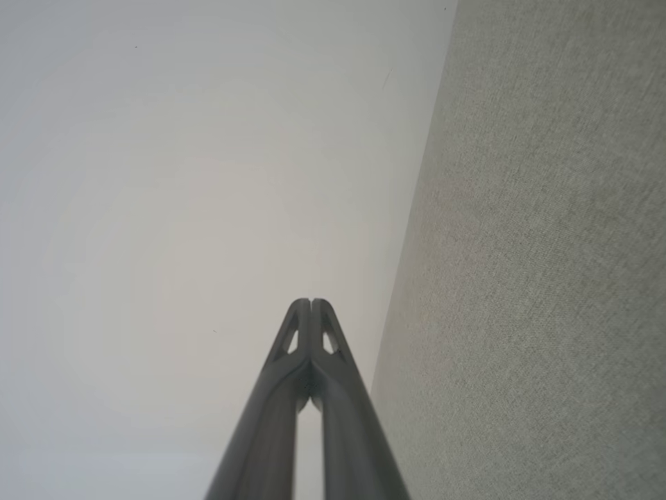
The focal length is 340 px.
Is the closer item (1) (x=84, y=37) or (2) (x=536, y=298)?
(2) (x=536, y=298)

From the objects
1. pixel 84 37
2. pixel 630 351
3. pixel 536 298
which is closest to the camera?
pixel 630 351

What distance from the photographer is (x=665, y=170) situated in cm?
12.0

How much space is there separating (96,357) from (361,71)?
65.6 centimetres

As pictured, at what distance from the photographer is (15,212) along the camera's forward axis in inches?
17.99

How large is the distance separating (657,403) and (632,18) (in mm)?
143

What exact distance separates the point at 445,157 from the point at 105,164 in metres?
0.447

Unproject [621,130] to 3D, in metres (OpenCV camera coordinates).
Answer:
(0.112, -0.046, 0.137)

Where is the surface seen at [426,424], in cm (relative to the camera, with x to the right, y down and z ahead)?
(8.8, 16.5, 32.9)

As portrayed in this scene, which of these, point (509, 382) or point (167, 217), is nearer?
point (509, 382)

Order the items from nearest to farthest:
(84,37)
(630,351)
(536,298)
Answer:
(630,351) < (536,298) < (84,37)

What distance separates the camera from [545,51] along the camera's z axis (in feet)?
0.580

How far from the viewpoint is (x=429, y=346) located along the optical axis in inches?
12.70

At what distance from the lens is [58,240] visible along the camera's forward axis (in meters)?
0.487

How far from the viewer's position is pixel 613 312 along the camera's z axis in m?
0.140

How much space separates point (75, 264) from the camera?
0.508m

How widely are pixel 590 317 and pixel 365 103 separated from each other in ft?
1.373

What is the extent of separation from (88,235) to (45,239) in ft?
0.214

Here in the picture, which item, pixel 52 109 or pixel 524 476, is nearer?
pixel 524 476

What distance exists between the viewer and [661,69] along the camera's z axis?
0.121 meters

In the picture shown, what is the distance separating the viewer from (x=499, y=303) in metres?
0.214

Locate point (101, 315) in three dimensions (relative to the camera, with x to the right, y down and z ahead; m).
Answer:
(-0.395, 0.113, 0.552)

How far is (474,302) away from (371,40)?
38.5cm
